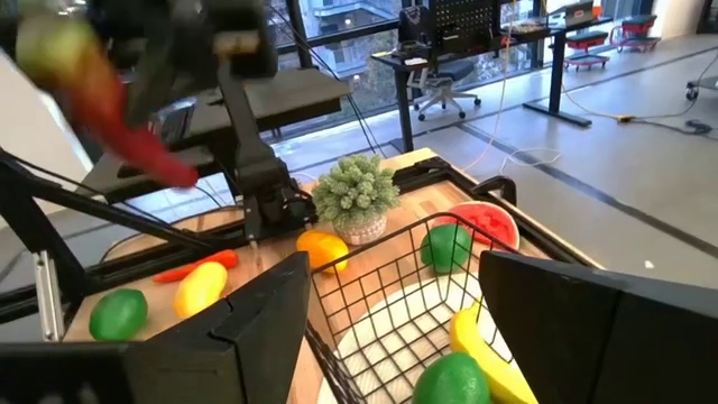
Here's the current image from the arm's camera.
Camera distance of pixel <656, 138>? 2.64 m.
how far away is pixel <405, 54> from the camera in this shot 2.64 m.
Is pixel <92, 244> more than 1 m from where the picture was taken? Write 1 for yes and 0 for no. 1
Determine the distance from pixel <643, 191> to pixel <656, 138>. 0.82 m.
distance camera pixel <619, 310> 0.06 m.
What's the as-the-crow-flies distance from pixel <405, 54> to pixel <543, 72>? 2.47 m.
Compared with pixel <543, 72>, is pixel <502, 155> closer to the camera? Write 1 for yes and 0 for no. 1
